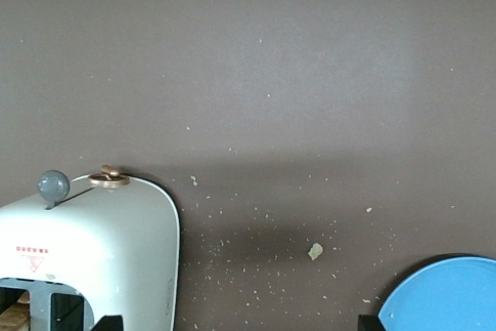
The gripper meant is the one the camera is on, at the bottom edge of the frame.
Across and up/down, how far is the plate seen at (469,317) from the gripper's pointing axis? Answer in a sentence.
It's 241 millimetres right and 126 millimetres down in the gripper's frame.
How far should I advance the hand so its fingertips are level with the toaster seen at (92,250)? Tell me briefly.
Close to 121 millimetres.
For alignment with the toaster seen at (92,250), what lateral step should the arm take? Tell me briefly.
116 millimetres left, more or less.
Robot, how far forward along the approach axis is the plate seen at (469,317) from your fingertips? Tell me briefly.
Approximately 274 millimetres.
